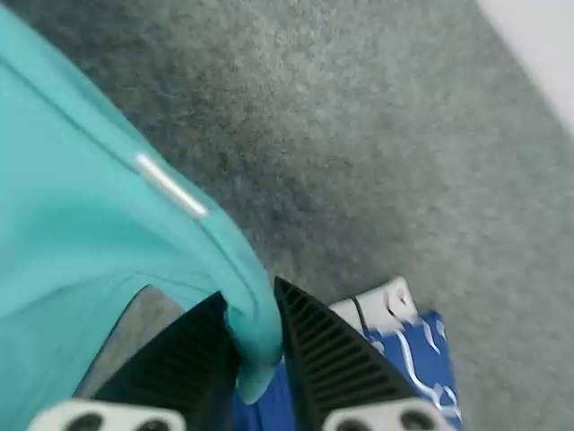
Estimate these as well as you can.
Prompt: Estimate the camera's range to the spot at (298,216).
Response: Roughly 282 mm

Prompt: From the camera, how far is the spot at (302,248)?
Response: Roughly 284 mm

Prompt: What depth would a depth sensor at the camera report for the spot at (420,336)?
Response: Roughly 281 mm

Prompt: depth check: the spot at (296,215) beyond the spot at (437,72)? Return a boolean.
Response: False

